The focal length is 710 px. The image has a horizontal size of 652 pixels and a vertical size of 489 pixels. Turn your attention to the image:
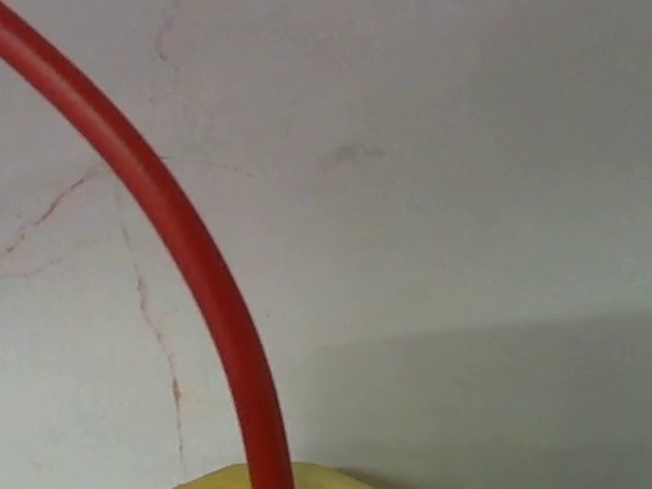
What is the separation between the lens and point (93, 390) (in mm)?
111

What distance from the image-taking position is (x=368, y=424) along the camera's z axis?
97 millimetres

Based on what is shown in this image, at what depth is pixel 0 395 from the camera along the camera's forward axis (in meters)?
0.118

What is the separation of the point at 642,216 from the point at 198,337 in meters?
0.060

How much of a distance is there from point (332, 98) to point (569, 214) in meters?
0.032

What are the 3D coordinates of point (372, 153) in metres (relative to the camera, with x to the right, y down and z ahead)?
(0.006, -0.011, 0.090)

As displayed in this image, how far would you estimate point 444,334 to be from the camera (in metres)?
0.091

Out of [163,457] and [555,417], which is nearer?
[555,417]

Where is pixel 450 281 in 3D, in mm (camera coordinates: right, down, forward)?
(15, 5, 90)

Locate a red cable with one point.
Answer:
[145,169]

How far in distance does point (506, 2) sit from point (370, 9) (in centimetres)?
1.6

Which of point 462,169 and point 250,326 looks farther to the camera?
point 462,169

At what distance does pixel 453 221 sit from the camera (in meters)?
0.088

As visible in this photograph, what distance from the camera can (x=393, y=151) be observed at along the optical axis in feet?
0.292

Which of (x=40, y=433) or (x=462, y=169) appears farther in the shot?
(x=40, y=433)

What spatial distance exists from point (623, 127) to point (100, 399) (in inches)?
3.31

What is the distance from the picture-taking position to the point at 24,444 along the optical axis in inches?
4.67

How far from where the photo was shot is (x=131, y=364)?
0.108 metres
